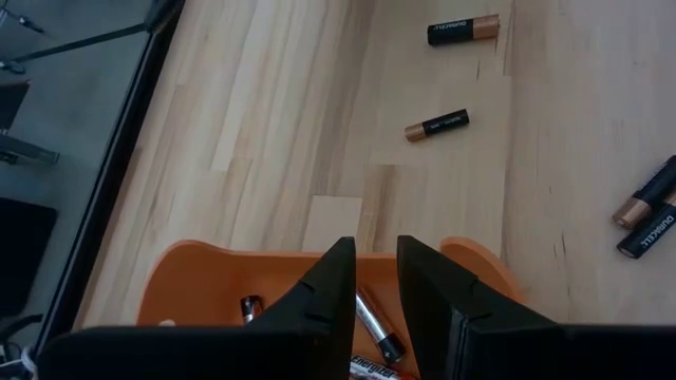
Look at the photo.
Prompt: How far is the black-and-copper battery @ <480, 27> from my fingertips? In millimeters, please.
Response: approximately 204 millimeters

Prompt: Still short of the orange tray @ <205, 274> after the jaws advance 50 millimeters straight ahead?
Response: yes

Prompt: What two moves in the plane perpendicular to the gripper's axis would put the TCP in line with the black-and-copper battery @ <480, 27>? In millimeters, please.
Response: right 86 millimeters, up 83 millimeters

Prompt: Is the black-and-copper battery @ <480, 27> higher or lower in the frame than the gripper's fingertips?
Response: higher

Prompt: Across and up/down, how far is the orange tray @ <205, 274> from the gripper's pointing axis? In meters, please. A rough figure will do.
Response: left 0.10 meters, down 0.07 meters

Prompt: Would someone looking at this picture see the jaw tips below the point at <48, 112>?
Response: yes

